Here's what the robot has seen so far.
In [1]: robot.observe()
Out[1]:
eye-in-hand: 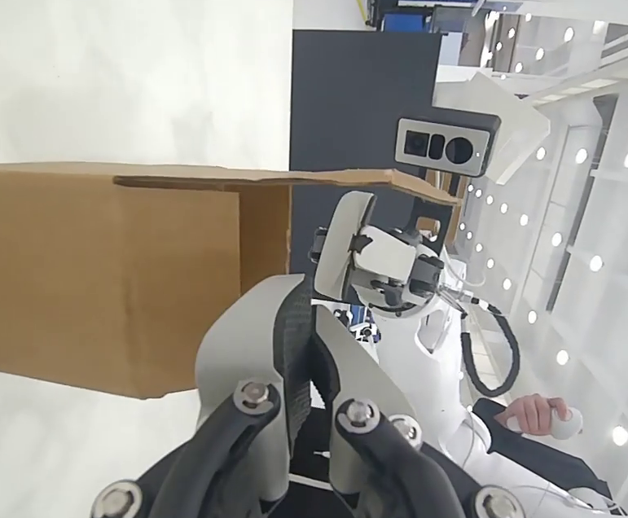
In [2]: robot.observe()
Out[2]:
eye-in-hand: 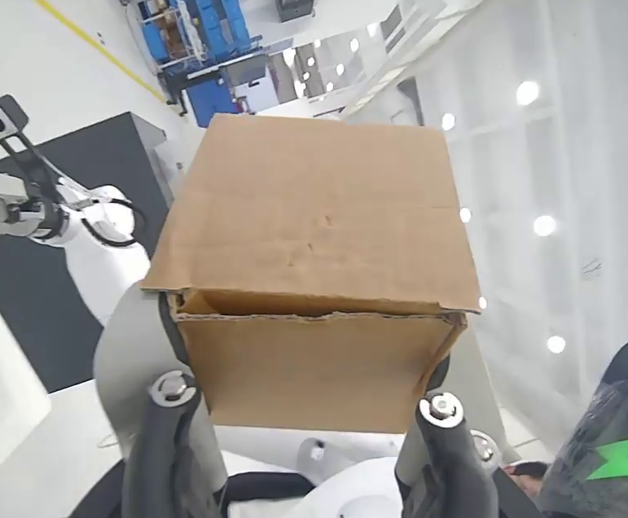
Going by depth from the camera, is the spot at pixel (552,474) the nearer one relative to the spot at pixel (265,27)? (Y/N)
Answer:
Y
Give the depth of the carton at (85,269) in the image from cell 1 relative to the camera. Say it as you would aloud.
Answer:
one hundred twenty-eight millimetres
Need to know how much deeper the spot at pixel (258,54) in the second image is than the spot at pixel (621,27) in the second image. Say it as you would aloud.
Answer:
one thousand seven hundred fifty-six millimetres
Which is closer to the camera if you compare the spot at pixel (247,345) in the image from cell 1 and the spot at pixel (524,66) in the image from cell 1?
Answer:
the spot at pixel (247,345) in the image from cell 1
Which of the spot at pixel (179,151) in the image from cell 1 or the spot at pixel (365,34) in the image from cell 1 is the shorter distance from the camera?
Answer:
the spot at pixel (179,151) in the image from cell 1
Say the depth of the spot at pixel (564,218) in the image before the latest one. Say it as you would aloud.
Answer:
six thousand nine hundred fifty-six millimetres
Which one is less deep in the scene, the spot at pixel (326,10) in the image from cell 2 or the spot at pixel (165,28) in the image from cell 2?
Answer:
the spot at pixel (165,28) in the image from cell 2
